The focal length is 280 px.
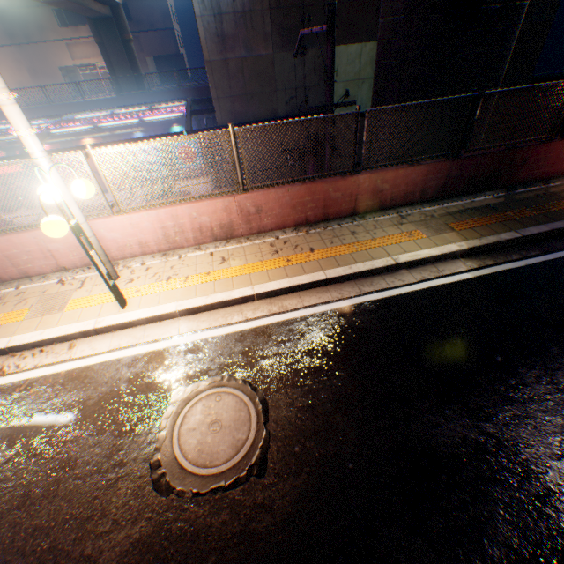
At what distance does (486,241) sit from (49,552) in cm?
780

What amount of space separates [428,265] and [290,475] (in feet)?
14.6

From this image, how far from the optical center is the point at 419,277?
5.32m

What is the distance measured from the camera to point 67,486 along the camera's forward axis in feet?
10.5

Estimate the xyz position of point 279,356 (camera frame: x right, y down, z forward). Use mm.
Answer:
(-33, 1125, 4262)

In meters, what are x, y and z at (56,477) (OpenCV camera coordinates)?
(-2.61, 2.26, 3.27)

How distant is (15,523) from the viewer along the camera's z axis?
117 inches

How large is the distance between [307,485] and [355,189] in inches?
222

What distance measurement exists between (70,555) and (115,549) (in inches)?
17.2

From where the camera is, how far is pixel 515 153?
675 cm

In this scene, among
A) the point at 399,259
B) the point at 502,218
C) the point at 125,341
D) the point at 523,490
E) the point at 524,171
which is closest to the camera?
the point at 523,490

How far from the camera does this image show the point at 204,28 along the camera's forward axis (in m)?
12.4

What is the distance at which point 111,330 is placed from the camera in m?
4.88

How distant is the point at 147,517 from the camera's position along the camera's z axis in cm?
291

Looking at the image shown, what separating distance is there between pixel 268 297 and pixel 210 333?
1.21 metres

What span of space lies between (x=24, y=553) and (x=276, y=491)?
2.53 m

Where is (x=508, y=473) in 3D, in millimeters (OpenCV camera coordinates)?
(2357, 1991, 2930)

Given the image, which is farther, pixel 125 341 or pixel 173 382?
pixel 125 341

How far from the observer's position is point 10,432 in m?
3.73

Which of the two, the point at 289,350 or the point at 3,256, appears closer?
the point at 289,350

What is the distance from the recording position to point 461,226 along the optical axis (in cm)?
613

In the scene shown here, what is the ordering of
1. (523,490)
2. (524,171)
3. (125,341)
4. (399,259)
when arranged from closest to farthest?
(523,490) < (125,341) < (399,259) < (524,171)

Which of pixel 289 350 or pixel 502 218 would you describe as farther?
pixel 502 218
